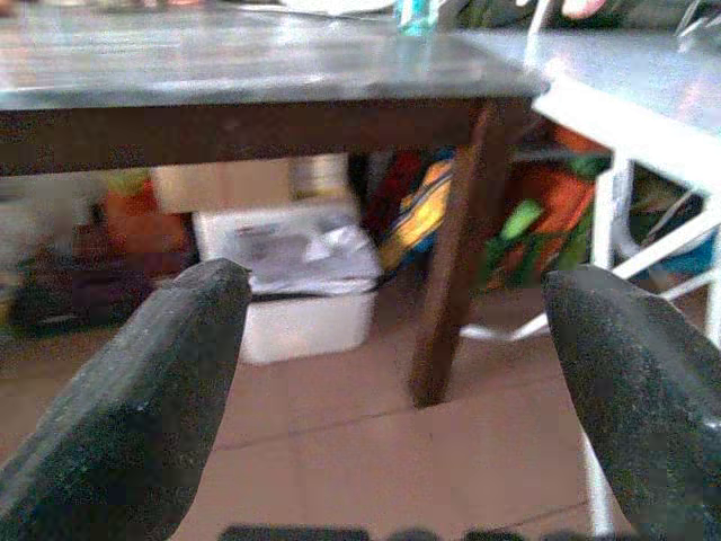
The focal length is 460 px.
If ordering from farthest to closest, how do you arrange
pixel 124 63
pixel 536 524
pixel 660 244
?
pixel 536 524, pixel 660 244, pixel 124 63

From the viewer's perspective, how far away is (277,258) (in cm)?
94.4

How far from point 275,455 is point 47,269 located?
0.64 m

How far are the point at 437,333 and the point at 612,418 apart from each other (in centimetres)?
77.3

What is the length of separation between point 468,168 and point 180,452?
2.025ft

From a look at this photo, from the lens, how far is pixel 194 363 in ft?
0.24

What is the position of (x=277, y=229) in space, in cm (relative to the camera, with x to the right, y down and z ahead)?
(-19.2, -8.4, 102.8)

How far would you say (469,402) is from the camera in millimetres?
999

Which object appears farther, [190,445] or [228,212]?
[228,212]

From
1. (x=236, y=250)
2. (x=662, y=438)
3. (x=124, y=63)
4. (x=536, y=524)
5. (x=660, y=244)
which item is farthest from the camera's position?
(x=236, y=250)

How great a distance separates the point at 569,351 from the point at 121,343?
81 mm

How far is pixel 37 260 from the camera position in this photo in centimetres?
99.3

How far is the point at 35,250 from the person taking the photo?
992 mm

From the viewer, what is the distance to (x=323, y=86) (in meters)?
0.47

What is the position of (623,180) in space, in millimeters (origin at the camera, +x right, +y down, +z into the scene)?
(435, -144, 759)

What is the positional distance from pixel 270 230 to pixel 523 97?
62.0cm

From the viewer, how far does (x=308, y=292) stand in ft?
3.02

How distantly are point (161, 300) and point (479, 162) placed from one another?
59.5 centimetres

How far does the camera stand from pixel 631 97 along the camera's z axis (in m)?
0.49

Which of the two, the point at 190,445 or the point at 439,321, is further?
the point at 439,321

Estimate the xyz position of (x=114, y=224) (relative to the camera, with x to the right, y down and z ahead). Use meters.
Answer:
(-0.557, -0.094, 1.015)

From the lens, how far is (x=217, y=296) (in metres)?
0.08

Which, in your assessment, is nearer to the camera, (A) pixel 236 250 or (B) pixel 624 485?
(B) pixel 624 485
